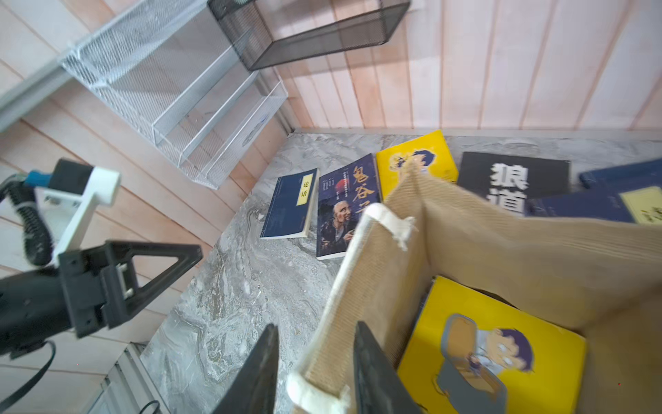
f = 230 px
Q: how far r the fingers from the dark book at <507, 178>
Reply in plain English.
A: approx 0.438 metres
Q: What lateral offset do the fingertips have to make up to be aligned with the yellow cartoon book at <488, 360>? Reply in plain English.
A: That's 0.194 metres to the right.
Q: Would a 0.071 metres advance of the TCP along its approach vector fall short of the yellow cartoon book at <488, 360>?
A: yep
